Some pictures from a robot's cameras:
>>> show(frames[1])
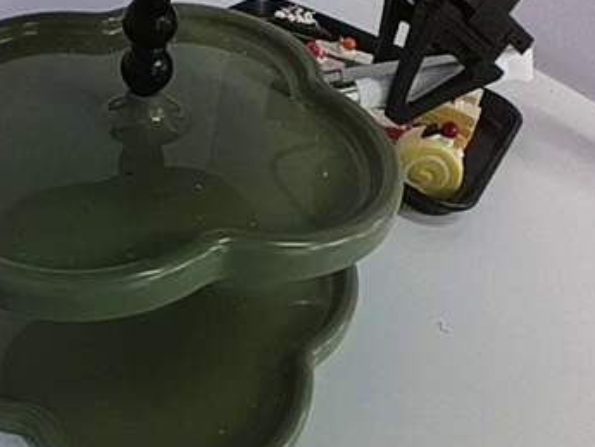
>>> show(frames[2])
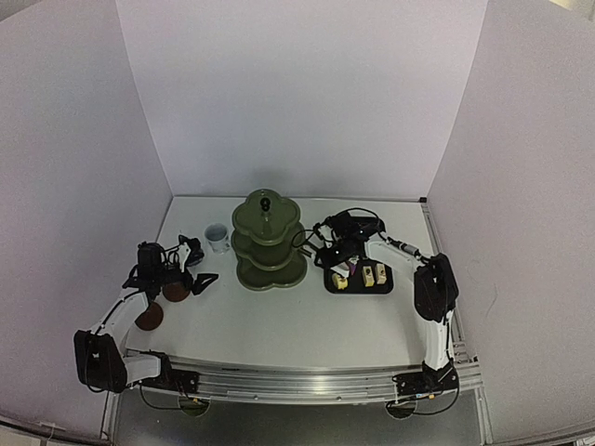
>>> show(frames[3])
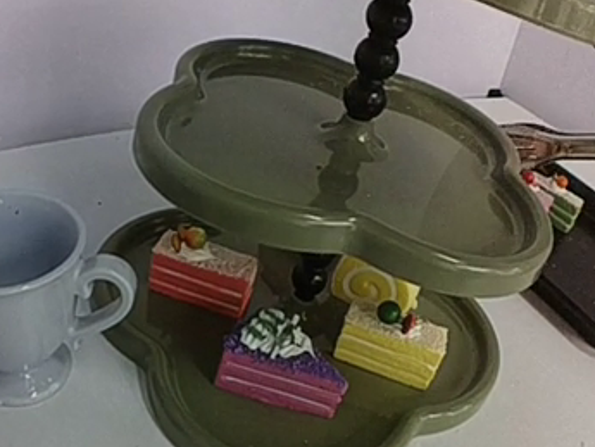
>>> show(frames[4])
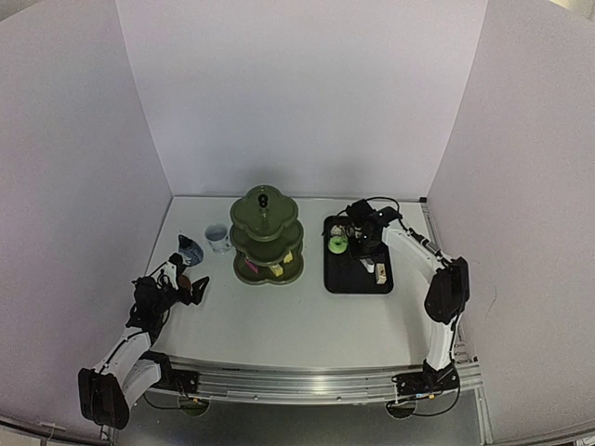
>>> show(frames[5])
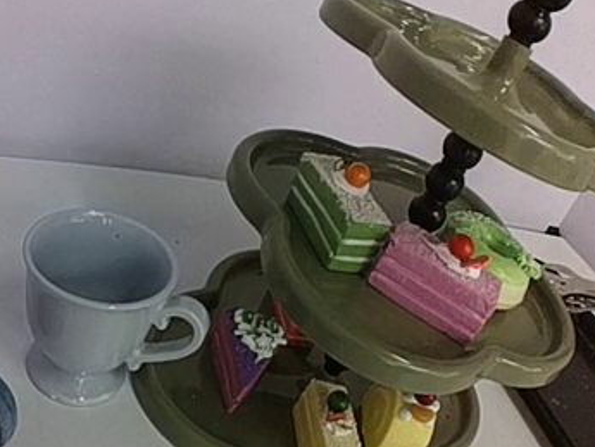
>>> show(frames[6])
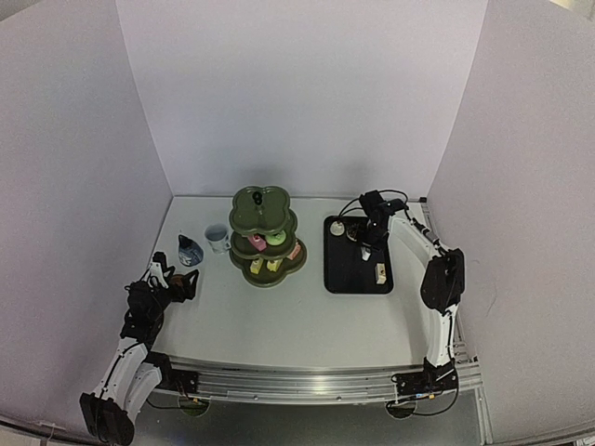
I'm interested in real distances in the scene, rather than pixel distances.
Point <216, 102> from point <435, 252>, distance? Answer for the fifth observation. ~14.2in
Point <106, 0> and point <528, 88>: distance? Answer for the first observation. ~20.7in
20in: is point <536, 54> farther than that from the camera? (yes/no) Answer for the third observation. yes
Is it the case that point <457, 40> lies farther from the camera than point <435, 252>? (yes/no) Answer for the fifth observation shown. yes
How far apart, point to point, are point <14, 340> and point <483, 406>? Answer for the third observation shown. ~11.4in
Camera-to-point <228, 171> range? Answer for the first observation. ~10.1in
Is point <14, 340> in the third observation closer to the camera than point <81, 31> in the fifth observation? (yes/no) yes
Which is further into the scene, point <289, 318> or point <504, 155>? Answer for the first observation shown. point <504, 155>
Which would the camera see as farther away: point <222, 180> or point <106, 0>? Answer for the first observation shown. point <106, 0>
